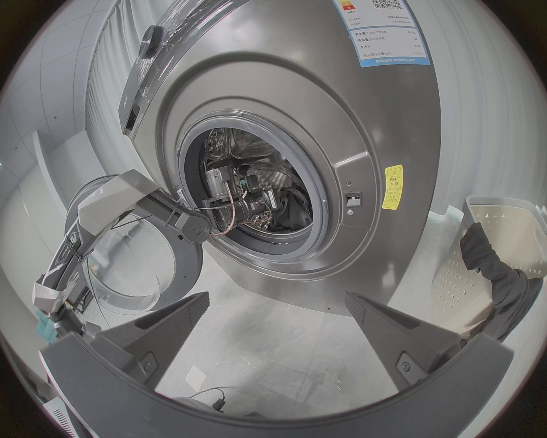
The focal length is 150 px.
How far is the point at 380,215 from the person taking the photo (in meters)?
0.162

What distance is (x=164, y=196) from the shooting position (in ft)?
0.734

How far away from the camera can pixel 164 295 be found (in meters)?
0.382

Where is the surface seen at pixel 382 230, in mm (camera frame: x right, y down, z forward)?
(147, 16, 174)

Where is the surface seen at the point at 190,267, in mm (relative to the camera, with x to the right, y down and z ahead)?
(-256, 152, 405)

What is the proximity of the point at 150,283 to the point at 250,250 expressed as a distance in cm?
35.5

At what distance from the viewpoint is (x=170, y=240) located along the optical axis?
1.150 ft

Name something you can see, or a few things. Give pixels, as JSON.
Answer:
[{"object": "small pale square", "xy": [195, 378]}]

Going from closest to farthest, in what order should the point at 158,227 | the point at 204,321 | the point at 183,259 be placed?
the point at 158,227 → the point at 183,259 → the point at 204,321

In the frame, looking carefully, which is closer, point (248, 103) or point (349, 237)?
point (248, 103)

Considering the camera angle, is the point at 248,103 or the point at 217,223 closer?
the point at 248,103

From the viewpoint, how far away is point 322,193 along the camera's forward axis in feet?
0.597

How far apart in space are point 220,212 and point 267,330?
0.489m

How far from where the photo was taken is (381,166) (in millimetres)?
129

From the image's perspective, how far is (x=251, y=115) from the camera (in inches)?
6.01

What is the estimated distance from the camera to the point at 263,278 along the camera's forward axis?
0.453 meters

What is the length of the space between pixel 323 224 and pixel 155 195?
0.913ft

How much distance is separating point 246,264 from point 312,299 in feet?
0.763
